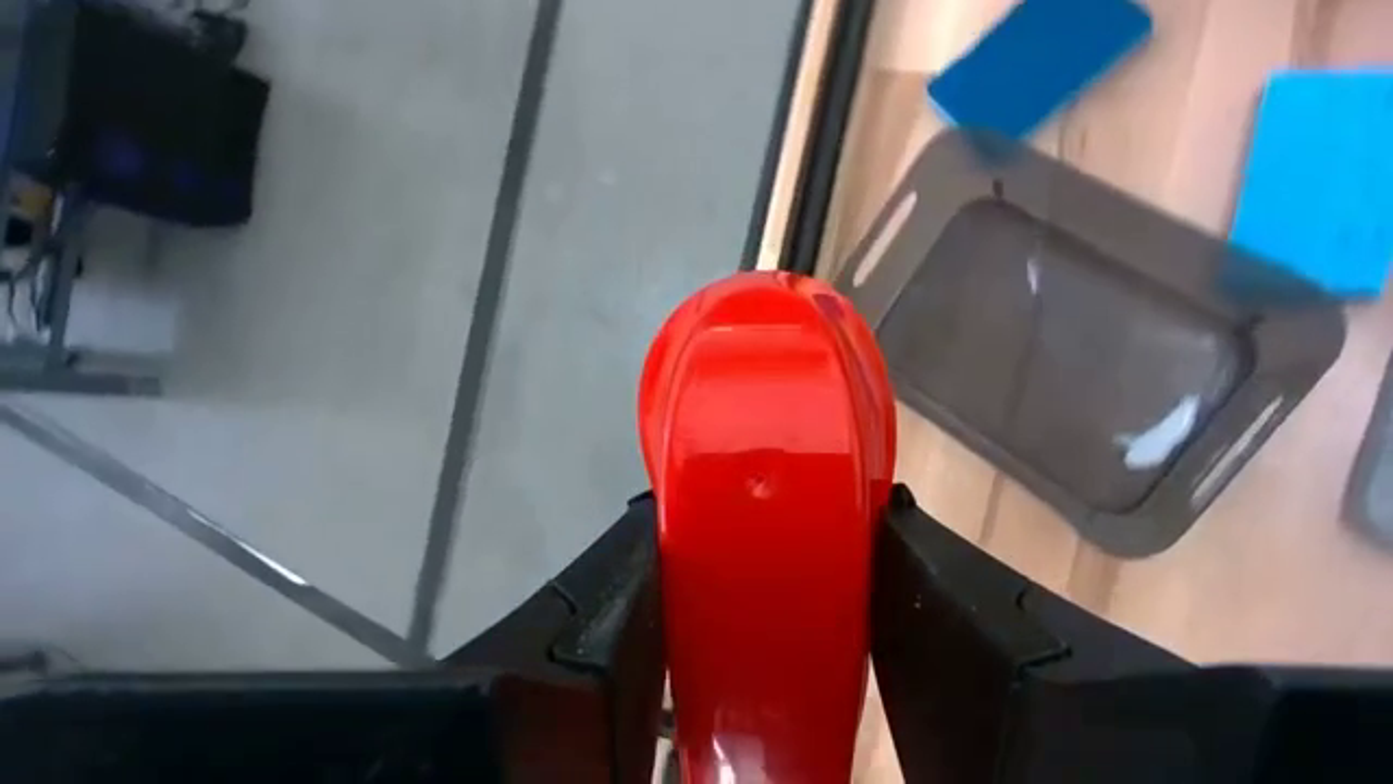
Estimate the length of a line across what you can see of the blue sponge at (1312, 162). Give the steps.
True size ≈ 9.9 cm
Edge pixels: (1312, 72), (1312, 279)
Size in the image = 279 − 72 = 207 px
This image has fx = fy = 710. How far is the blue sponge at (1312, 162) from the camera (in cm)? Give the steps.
Depth = focal length × true size ÷ size in the image = 710 × 9.9 ÷ 207 = 34.0 cm
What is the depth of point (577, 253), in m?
1.650
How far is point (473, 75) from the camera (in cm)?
183.6
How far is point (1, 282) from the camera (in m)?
2.500
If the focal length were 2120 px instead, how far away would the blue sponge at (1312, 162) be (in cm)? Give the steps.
Depth = focal length × true size ÷ size in the image = 2120 × 9.9 ÷ 207 = 101.4 cm
